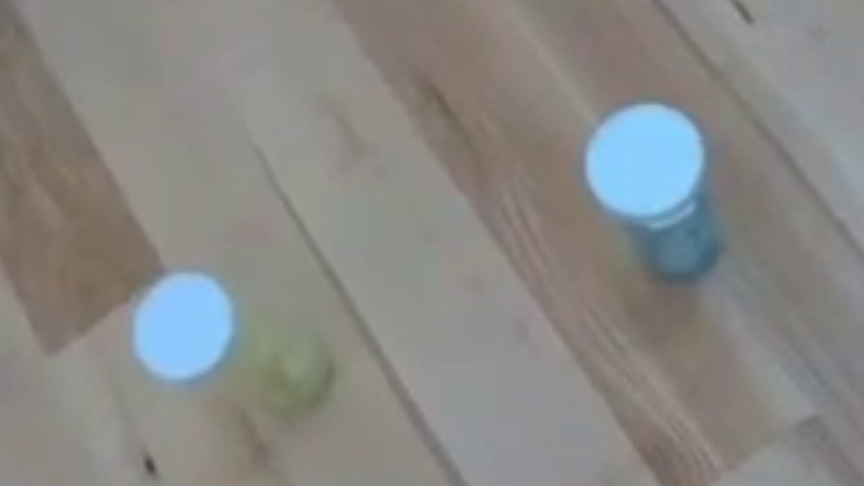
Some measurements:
**How far away from the viewer does the blue bottle at <648, 152> sit?**
Seen from the camera, the blue bottle at <648, 152> lies at a depth of 25cm.

**Measure the straight-line distance from the yellow-green bottle at <208, 344> to the blue bottle at <648, 152>.**
The actual distance between the yellow-green bottle at <208, 344> and the blue bottle at <648, 152> is close to 11cm.

